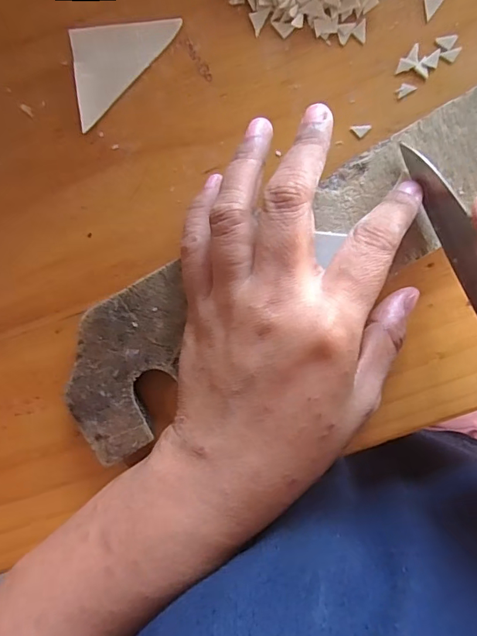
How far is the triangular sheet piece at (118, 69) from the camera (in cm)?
21.0
